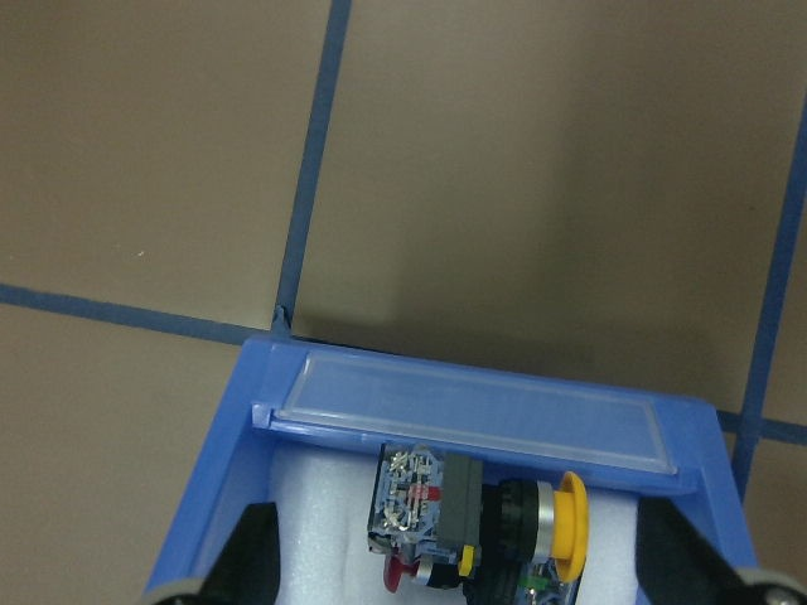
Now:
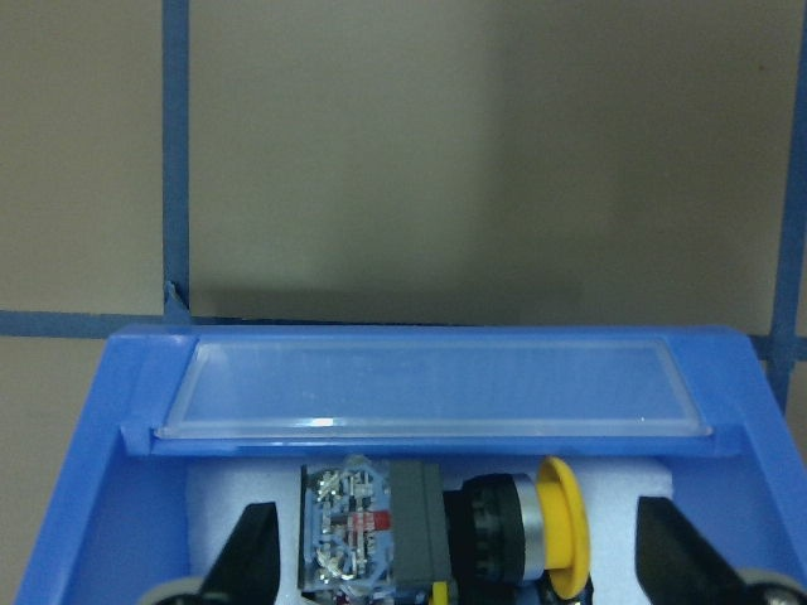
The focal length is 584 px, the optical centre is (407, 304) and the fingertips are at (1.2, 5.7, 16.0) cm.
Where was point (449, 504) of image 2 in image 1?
[485, 492]
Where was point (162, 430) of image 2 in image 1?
[279, 412]
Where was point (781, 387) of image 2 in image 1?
[746, 458]
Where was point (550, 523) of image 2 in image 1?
[559, 522]
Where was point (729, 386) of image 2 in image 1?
[694, 440]
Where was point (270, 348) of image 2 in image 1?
[360, 365]
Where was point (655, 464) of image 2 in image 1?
[634, 496]
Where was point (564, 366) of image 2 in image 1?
[576, 409]
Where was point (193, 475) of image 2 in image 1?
[277, 457]
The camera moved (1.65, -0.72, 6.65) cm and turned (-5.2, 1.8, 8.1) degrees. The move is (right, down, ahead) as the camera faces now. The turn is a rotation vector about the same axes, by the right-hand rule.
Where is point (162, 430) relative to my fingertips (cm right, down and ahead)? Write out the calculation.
Same point in image 1: (279, 412)
Lens distortion: small
Without the rotation = (279, 412) rotated by (5.2, -1.8, -8.1) degrees = (274, 377)
Parallax in x = 274 - 162 = 112 px
Pixels from centre = 274 - 407 = -133 px
Depth = (focal length * move right - pixels from centre * move ahead) / parallax = (584 * 1.65 - (-133) * 6.65) / 112 = (963.6 - (-884.45)) / 112 = 1848.05 / 112 = 16.5 cm
Right of the camera = (x - centre x) * depth / focal length = (162 - 407) * 16.5 / 584 = -6.9 cm
Down from the camera = (y - centre y) * depth / focal length = (430 - 304) * 16.5 / 584 = 3.6 cm
Offset = (right, down, depth) - fingertips = (-6.9, 3.6, 16.5) - (1.2, 5.7, 16.0) = (-8.1, -2.1, 0.5) cm
Between the fingers? no
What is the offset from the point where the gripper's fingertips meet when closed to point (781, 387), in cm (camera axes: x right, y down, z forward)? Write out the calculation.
Same point in image 1: (746, 458)
Lens distortion: small
Without the rotation = (746, 458) rotated by (5.2, -1.8, -8.1) degrees = (731, 354)
Parallax in x = 731 - 781 = -50 px
Pixels from centre = 731 - 407 = 324 px
Depth = (focal length * move right - pixels from centre * move ahead) / parallax = (584 * 1.65 - 324 * 6.65) / (-50) = (963.6 - 2154.6) / (-50) = -1191 / (-50) = 23.8 cm
Right of the camera = (x - centre x) * depth / focal length = (781 - 407) * 23.8 / 584 = 15.2 cm
Down from the camera = (y - centre y) * depth / focal length = (387 - 304) * 23.8 / 584 = 3.4 cm
Offset = (right, down, depth) - fingertips = (15.2, 3.4, 23.8) - (1.2, 5.7, 16.0) = (14.0, -2.3, 7.8) cm
Between the fingers? no
